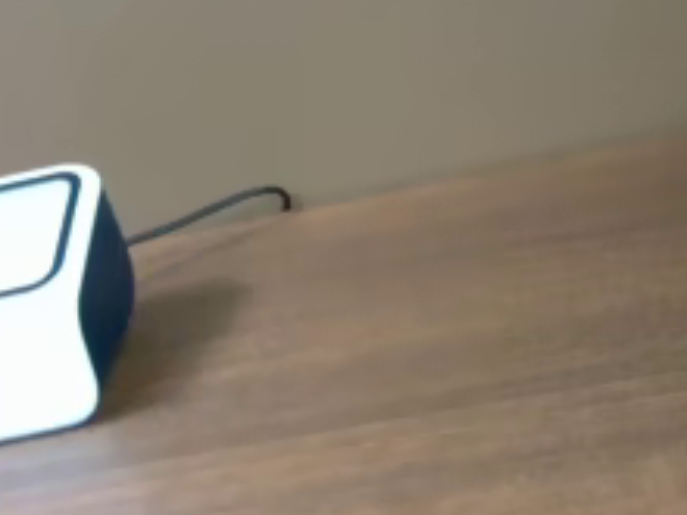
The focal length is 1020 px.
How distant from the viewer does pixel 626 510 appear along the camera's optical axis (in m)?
0.35

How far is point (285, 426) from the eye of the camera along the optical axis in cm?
44.9

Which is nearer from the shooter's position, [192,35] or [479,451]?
[479,451]

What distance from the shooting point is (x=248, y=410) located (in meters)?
0.47

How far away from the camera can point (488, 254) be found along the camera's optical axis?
0.53 m

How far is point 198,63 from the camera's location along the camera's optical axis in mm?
607

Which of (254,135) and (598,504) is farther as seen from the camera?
(254,135)

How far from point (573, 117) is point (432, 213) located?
107mm

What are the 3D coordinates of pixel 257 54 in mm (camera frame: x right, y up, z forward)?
(-48, 119, 601)

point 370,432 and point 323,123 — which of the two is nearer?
point 370,432

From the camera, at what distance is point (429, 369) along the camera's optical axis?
45.4cm

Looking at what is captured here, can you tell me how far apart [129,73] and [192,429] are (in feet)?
0.79

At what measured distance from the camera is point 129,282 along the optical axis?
22.49 inches

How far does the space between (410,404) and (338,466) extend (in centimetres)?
4.3

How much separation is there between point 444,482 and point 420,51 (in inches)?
11.37

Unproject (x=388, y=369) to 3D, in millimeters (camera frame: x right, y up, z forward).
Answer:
(22, -50, 464)

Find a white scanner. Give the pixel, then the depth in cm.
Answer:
[4,304], 48.6 cm

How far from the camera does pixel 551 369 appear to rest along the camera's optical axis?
0.43m
